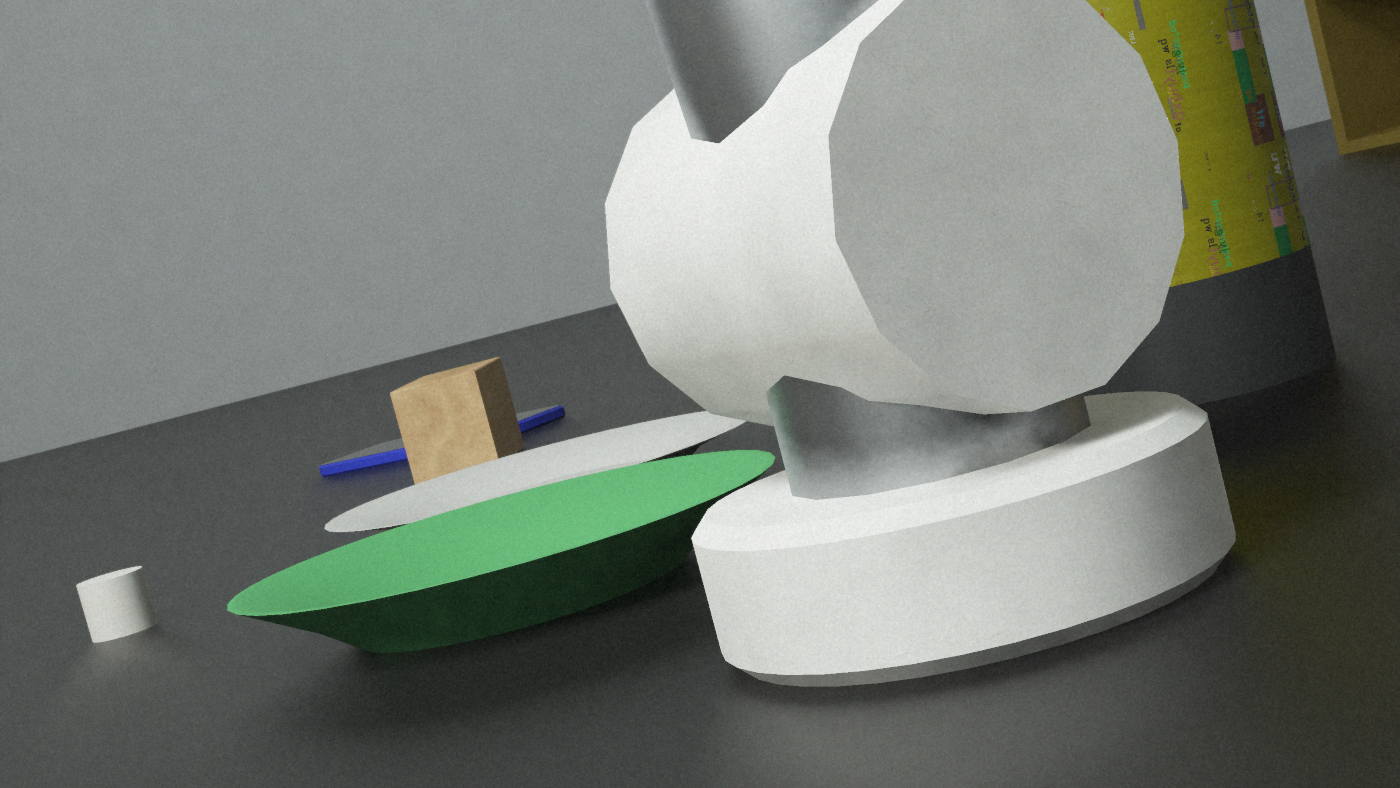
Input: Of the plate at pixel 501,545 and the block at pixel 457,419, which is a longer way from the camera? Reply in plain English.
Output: The farther one is the block.
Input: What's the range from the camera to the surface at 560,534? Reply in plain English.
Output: I'd estimate 67.6 centimetres.
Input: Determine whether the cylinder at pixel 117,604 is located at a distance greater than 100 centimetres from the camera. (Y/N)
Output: N
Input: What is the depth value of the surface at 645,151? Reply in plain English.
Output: It's about 45.4 centimetres away.
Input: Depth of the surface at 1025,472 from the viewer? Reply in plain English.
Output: Roughly 39.4 centimetres.
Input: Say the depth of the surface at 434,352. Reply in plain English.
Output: It's about 332.4 centimetres away.
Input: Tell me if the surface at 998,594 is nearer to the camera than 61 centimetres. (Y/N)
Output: Y
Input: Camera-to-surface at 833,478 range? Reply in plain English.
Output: It's roughly 42.4 centimetres from the lens.
